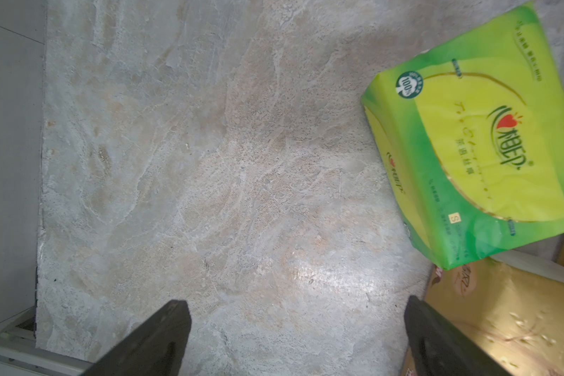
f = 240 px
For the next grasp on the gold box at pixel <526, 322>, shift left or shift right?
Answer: right
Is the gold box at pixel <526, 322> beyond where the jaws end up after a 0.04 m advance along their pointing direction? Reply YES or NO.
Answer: NO
